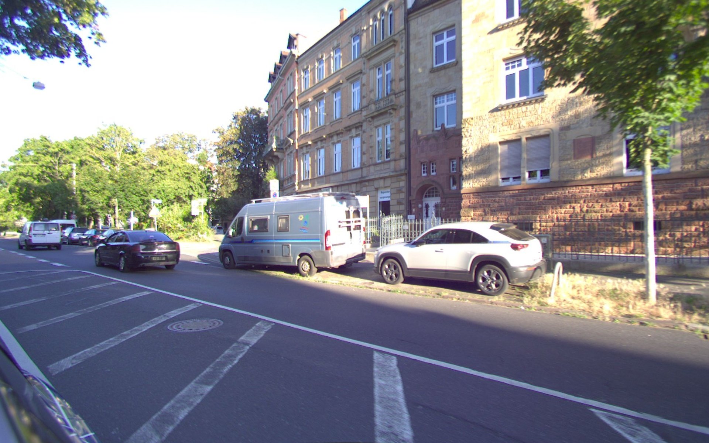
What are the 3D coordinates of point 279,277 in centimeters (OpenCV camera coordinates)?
(-210, 170, 1120)

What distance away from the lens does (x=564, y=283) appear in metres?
7.80

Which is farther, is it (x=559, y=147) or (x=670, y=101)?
(x=559, y=147)

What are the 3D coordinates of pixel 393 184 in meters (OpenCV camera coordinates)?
(2.67, -2.12, 22.43)

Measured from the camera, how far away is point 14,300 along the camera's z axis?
23.8 feet

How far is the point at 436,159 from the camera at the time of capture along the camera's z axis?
66.4 ft

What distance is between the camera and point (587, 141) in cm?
1418

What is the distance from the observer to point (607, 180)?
45.0ft

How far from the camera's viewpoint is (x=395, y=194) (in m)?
22.3

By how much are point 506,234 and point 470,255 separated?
88cm

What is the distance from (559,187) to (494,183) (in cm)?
260

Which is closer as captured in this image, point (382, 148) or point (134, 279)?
point (134, 279)

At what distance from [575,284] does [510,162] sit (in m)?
9.51

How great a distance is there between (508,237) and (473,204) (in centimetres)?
941

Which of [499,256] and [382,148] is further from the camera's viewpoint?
[382,148]

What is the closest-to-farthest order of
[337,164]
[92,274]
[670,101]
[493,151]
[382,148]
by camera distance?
1. [670,101]
2. [92,274]
3. [493,151]
4. [382,148]
5. [337,164]

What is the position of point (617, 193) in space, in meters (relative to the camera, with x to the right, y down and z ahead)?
(9.86, -0.96, 13.50)

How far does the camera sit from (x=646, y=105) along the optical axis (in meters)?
6.49

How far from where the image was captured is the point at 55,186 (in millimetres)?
44947

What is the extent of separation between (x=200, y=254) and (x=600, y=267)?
18.3 metres

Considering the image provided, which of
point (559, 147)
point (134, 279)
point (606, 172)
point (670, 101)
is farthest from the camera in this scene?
point (559, 147)

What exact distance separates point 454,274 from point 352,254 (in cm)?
412

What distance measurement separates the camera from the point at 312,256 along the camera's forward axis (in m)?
11.5
